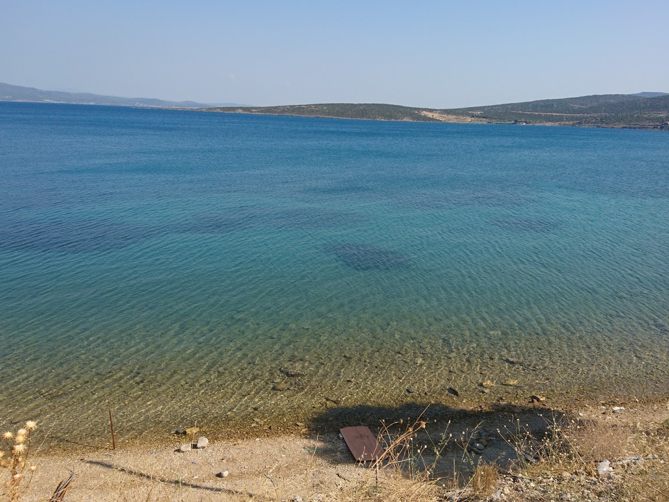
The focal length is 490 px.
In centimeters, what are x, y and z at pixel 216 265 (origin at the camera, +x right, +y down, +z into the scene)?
(-486, 61, 2066)

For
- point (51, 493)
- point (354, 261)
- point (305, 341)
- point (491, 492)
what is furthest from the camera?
point (354, 261)

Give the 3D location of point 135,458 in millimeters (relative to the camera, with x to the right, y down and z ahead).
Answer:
(-3850, 4025, 9814)

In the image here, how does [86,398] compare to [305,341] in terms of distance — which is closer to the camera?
[86,398]

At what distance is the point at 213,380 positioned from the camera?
12531 mm

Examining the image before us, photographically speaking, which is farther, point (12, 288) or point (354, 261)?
point (354, 261)

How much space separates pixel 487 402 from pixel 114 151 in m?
61.9

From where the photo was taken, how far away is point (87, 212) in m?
28.9

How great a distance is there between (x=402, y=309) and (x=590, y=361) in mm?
5999

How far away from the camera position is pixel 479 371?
12973mm

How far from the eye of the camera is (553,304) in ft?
56.0

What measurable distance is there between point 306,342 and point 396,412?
406 cm

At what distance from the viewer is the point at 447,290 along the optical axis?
60.0 ft

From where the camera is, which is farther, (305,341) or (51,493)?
(305,341)

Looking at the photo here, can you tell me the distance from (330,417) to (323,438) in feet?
2.60

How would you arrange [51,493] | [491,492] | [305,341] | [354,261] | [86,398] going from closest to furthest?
[491,492], [51,493], [86,398], [305,341], [354,261]

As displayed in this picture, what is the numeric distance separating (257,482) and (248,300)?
9007 mm

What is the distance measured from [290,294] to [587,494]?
12.4 m

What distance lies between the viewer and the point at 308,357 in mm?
13708

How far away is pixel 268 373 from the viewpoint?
1287 centimetres

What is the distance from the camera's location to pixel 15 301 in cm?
1680

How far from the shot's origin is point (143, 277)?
19.2 metres

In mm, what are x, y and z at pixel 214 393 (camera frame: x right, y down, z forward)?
(-2869, 3431, 12036)
